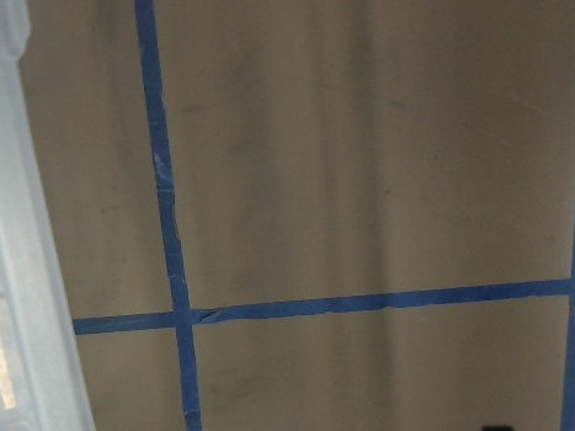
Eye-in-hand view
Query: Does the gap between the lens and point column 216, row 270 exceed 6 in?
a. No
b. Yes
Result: b.
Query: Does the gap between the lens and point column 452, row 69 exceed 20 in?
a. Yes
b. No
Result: b.
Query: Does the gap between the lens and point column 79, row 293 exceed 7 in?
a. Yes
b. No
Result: a.
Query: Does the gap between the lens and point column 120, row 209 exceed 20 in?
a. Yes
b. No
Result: b.
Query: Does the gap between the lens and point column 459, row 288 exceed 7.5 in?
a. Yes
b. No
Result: a.
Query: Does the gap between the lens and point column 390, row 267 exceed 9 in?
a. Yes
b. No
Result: a.
